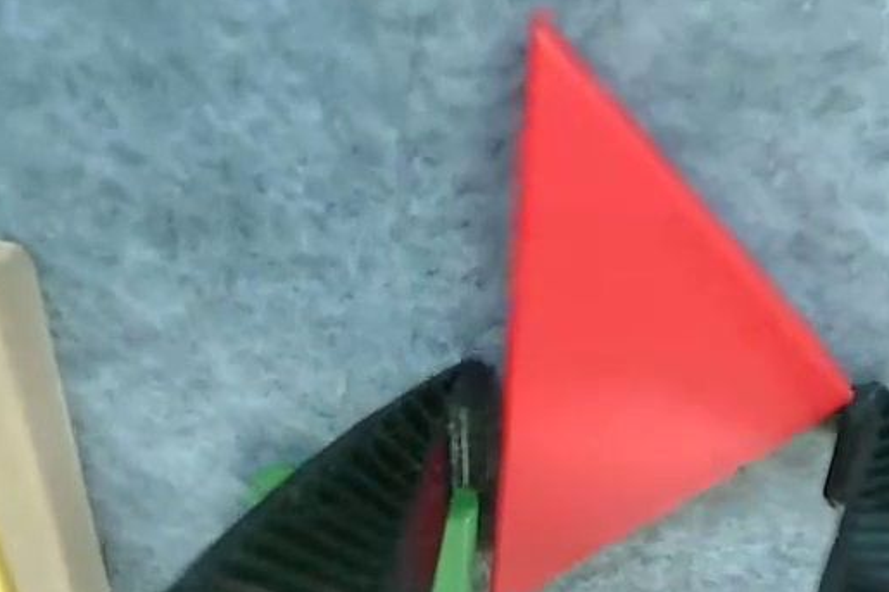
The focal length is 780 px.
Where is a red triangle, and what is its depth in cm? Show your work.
Position in the image: (663, 368)
Edge pixels: (511, 310), (811, 332)
Apparent size = sqrt((811 - 511)^2 + (332 - 310)^2) = 301 px
True size ≈ 4.1 cm
Distance = focal length * true size / apparent size = 780 * 4.1 / 301 = 10.6 cm
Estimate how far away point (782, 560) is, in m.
0.131
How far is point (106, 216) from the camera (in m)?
0.107
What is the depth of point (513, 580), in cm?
12.1
